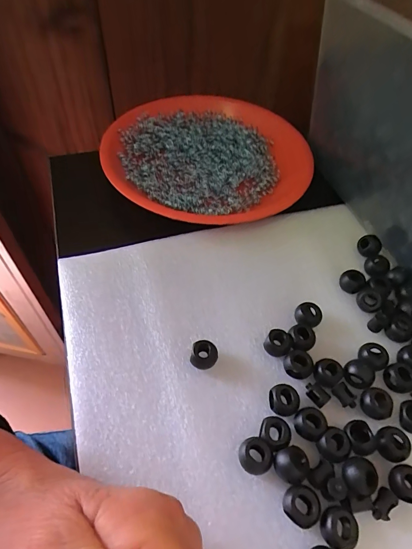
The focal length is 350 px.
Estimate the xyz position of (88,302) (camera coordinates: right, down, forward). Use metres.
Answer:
(-0.082, 0.020, 0.245)

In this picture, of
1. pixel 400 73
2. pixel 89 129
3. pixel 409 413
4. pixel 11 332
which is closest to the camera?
pixel 409 413

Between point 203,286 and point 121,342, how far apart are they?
0.069 metres

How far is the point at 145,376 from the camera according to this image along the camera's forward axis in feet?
0.710

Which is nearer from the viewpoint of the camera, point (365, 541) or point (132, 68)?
point (365, 541)

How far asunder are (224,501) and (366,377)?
0.348ft

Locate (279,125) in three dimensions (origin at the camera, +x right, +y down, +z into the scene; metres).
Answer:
(0.077, -0.156, 0.368)

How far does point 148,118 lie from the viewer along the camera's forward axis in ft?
1.159

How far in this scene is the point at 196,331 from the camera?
23.6 cm

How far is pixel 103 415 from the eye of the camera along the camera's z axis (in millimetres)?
200

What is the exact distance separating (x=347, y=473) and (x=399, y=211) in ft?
0.596

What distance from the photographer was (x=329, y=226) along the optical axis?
0.975 ft

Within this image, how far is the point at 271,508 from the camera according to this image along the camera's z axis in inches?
7.04

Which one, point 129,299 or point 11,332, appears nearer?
point 129,299

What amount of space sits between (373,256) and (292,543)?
19.9 cm

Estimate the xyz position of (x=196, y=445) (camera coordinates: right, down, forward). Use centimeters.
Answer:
(-0.5, 9.4, 19.4)

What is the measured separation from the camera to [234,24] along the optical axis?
1.157ft

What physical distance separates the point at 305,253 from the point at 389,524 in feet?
0.571

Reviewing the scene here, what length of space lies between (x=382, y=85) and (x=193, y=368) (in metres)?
0.228

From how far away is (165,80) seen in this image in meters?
0.455

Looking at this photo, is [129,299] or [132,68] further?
[132,68]

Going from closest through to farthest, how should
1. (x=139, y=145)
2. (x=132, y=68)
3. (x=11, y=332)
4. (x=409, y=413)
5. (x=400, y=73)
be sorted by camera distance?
(x=409, y=413)
(x=400, y=73)
(x=139, y=145)
(x=132, y=68)
(x=11, y=332)

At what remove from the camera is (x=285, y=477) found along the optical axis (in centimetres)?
17.9
